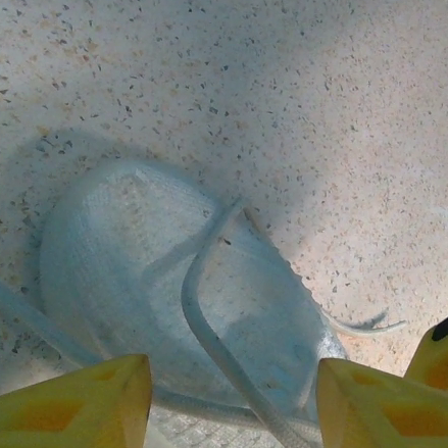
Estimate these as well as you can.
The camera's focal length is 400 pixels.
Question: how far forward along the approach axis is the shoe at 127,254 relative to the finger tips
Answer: 35 mm in the pointing direction.

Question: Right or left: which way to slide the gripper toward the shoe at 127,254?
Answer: Left, as far as I can tell.

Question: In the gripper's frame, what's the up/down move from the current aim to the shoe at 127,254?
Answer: That's 13 mm up, gripper frame.

